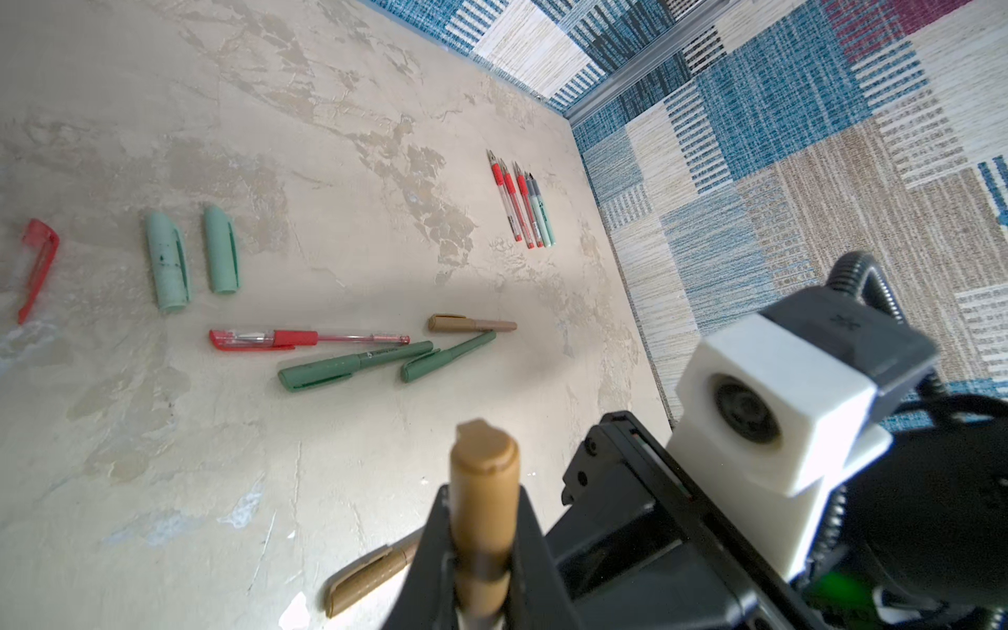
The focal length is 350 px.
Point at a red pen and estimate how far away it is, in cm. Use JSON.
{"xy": [520, 176], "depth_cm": 57.6}
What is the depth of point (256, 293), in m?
0.257
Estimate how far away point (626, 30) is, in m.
0.681
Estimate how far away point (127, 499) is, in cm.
18.6
